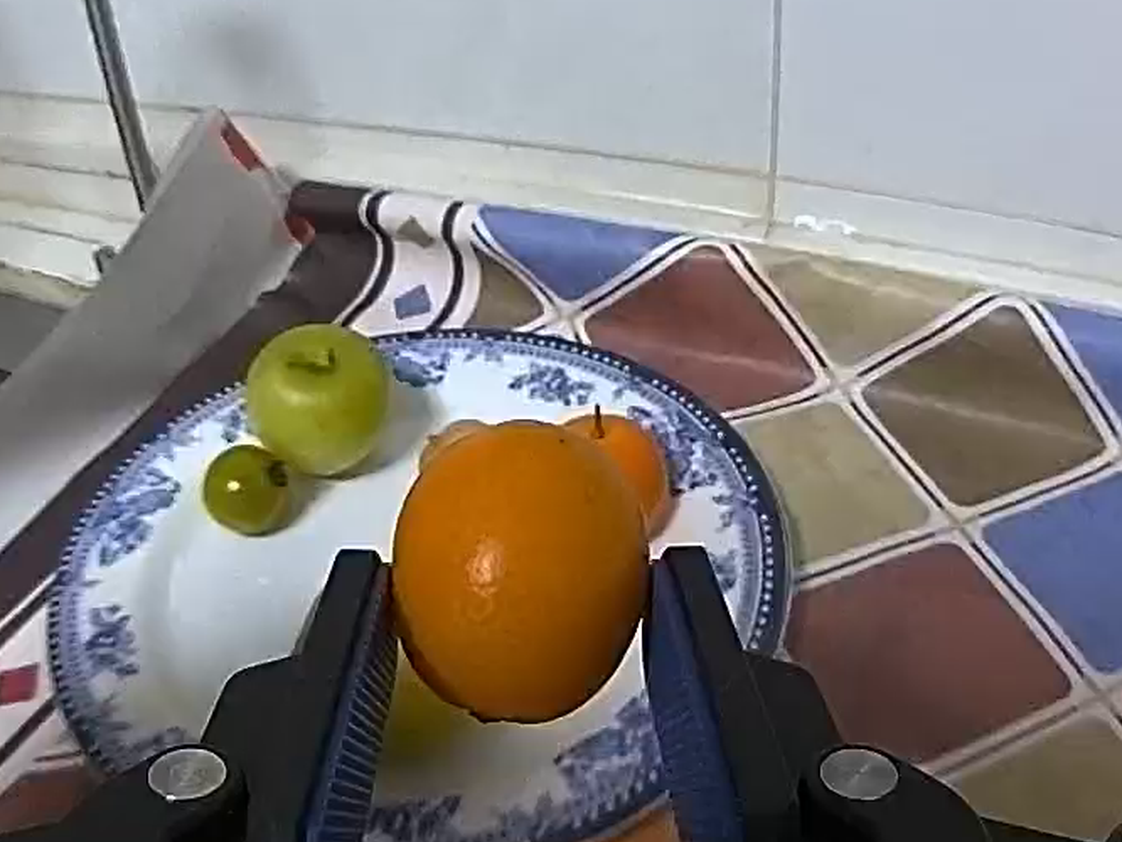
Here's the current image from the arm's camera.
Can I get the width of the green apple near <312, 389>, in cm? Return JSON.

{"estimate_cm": 4.6}

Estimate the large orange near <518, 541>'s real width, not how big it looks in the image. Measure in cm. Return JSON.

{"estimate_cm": 2.9}

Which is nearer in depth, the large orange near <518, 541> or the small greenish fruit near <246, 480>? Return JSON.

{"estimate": "large orange"}

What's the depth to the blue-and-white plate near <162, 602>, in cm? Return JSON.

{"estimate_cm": 29.2}

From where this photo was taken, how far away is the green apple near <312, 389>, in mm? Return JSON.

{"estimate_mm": 319}

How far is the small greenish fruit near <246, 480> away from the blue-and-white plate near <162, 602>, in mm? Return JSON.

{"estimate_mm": 46}

